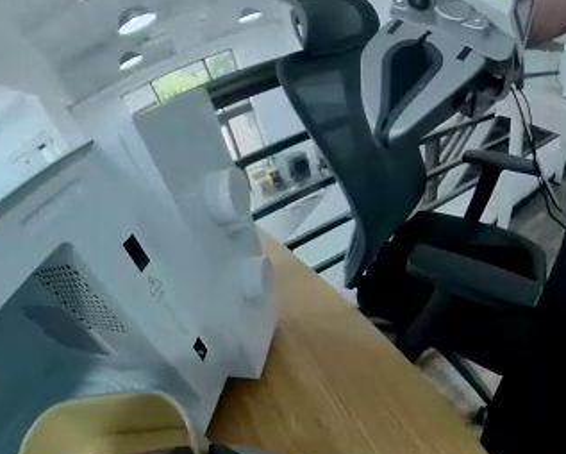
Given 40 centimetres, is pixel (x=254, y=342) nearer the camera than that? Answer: yes
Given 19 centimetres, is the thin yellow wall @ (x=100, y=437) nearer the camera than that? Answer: yes
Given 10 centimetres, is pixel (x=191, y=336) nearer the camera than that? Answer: no
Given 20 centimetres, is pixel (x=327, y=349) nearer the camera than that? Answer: no
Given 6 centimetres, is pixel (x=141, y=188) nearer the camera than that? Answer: no
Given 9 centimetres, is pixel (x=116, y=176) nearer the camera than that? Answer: no
